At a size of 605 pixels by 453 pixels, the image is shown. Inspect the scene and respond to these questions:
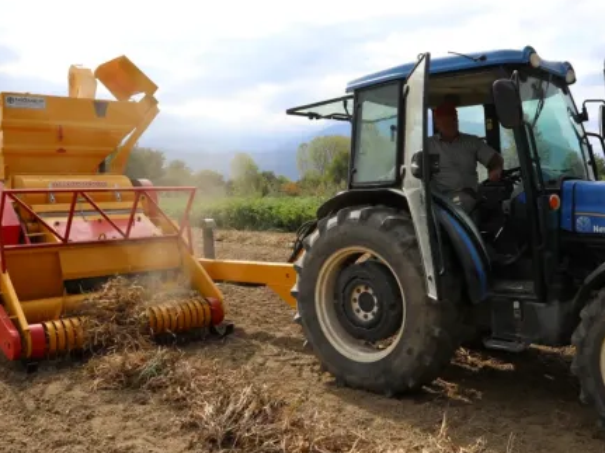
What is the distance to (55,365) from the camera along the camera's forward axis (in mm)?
5381

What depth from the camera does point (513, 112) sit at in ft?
12.3

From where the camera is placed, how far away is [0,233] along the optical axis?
19.6 ft

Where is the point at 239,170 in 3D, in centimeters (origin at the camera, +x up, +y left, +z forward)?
(289, 320, 3406)

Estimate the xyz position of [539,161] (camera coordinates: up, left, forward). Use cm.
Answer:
(42, -154, 422)

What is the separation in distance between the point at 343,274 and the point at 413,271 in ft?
2.31

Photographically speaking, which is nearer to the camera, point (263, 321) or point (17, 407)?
point (17, 407)

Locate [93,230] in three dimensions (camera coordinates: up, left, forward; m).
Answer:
(-0.04, 2.00, 6.47)

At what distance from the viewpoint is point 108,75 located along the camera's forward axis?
7.94 m

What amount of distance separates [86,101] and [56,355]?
3225 millimetres

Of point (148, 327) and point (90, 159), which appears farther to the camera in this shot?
point (90, 159)

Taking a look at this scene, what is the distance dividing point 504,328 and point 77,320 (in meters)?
3.38

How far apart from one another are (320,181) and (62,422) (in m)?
25.4

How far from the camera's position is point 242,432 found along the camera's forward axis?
378 centimetres

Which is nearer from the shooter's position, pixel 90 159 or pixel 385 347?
pixel 385 347

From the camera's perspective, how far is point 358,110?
501 centimetres

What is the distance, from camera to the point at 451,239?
4.33 metres

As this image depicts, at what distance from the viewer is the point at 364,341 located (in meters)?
4.89

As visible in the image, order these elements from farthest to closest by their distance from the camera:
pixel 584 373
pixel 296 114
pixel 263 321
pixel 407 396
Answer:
pixel 263 321 → pixel 296 114 → pixel 407 396 → pixel 584 373

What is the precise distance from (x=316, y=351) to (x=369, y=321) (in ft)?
1.81

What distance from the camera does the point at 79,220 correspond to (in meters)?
6.55

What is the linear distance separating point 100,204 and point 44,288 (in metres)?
1.24

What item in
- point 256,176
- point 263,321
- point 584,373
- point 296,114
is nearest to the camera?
point 584,373
